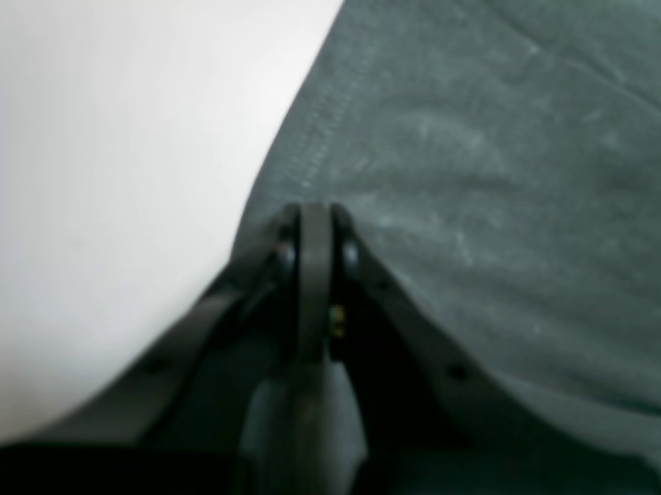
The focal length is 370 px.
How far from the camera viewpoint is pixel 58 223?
4.12 inches

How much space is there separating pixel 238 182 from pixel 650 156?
0.507 ft

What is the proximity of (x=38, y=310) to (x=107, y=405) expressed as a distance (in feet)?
0.237

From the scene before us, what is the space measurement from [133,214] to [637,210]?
181mm

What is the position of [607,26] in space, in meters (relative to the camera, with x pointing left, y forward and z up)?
(-0.104, 0.147, 0.083)

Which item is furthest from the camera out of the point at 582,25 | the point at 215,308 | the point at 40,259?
the point at 582,25

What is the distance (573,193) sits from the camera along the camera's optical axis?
14.7 centimetres

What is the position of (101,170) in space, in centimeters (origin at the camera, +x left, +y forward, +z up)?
(6.8, 10.7, 2.3)

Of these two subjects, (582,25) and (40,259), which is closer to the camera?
(40,259)

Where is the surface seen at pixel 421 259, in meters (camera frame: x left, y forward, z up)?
(-0.031, 0.133, -0.004)

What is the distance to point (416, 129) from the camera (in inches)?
5.32

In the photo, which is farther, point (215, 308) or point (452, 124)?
point (452, 124)

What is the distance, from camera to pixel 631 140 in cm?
14.8

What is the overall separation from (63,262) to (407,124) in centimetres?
11.9

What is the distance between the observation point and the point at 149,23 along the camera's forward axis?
11.3cm

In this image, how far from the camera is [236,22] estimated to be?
0.116 m

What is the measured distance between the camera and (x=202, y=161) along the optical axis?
0.370 ft

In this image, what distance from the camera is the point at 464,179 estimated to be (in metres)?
0.138

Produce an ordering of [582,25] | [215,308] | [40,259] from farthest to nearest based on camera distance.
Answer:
[582,25]
[40,259]
[215,308]

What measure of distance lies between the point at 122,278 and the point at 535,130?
152 mm

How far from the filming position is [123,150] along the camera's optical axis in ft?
0.356

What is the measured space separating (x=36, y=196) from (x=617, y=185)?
20.0cm

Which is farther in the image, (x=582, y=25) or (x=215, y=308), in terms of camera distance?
(x=582, y=25)
